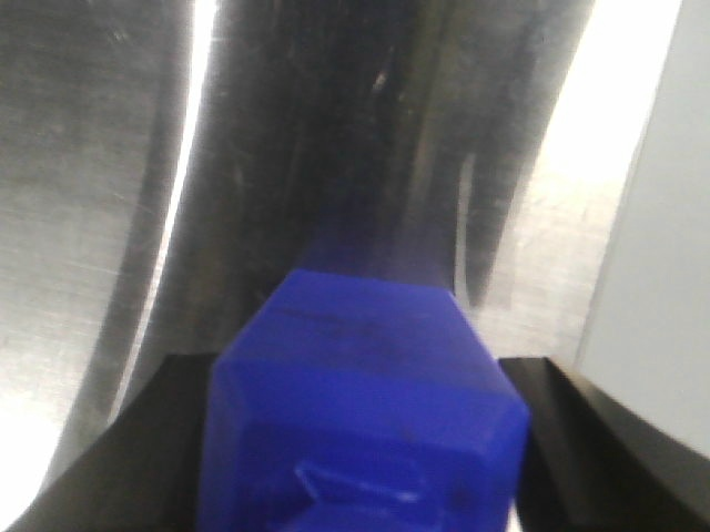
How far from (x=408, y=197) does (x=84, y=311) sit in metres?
0.086

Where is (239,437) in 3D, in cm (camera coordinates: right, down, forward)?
(-1.4, 2.3, 6.6)

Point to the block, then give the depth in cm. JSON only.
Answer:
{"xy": [366, 356], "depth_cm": 8.1}

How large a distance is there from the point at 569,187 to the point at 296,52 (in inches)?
2.89

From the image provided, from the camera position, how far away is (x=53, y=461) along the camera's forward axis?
5.69 inches

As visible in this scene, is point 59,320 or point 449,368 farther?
point 59,320

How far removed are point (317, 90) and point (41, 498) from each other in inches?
3.88

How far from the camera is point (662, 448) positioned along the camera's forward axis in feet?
0.248

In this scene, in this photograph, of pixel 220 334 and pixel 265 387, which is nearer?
pixel 265 387

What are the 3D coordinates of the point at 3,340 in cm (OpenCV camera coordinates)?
(-8.9, 2.3, 14.0)

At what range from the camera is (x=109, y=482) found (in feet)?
0.222

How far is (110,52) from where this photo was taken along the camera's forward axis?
131 mm

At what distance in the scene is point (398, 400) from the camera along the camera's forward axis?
71mm

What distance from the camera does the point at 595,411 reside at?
84 mm

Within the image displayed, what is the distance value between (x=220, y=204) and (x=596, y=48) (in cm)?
9.7

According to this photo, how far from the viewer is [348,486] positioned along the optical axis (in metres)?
0.067

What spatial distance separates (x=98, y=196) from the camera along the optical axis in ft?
0.442

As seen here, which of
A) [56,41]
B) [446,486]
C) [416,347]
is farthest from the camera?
[56,41]
